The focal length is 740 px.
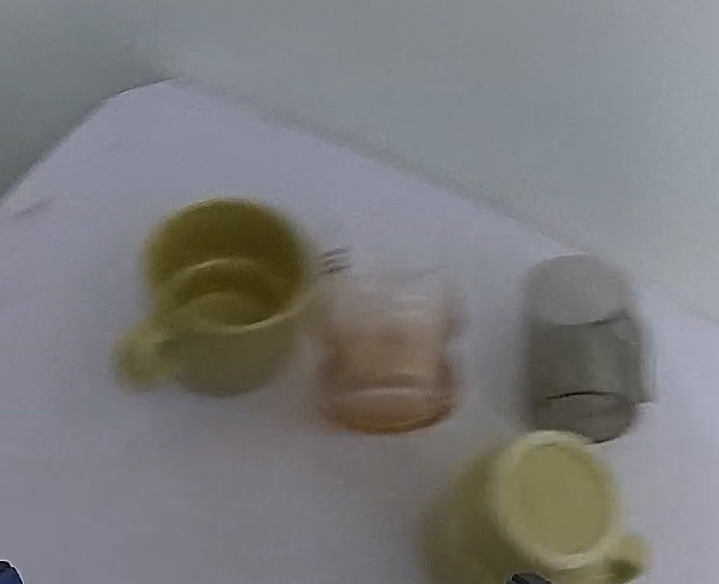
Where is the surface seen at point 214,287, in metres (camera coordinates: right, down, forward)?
(-0.085, -0.003, 0.432)

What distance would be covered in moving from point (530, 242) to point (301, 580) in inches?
11.74

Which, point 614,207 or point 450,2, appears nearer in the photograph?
point 450,2

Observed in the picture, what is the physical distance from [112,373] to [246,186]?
0.576 feet

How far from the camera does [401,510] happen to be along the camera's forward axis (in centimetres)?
39.2

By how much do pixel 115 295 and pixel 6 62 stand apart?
0.340 m

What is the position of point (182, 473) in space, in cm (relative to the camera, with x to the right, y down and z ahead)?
(-9.4, 9.7, 38.2)

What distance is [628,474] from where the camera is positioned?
1.411 ft

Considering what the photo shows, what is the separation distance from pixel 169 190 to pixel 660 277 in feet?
1.176

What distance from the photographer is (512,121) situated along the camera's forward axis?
19.20 inches

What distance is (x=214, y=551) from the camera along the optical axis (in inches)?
14.11

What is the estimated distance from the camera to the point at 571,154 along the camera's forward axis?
48.2 centimetres

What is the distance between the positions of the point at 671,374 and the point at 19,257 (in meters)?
0.448

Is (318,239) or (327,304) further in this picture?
(318,239)

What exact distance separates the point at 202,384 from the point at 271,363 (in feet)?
0.131

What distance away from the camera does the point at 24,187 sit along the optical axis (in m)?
0.491

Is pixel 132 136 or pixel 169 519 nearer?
pixel 169 519

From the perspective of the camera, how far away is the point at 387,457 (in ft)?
1.344

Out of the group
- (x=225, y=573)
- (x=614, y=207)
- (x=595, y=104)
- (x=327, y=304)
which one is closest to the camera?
(x=225, y=573)

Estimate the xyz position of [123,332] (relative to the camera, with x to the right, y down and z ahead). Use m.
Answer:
(-0.141, 0.023, 0.430)

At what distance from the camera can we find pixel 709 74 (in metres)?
0.393

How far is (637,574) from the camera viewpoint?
380 millimetres

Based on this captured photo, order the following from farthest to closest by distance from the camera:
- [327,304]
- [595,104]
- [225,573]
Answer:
1. [595,104]
2. [327,304]
3. [225,573]
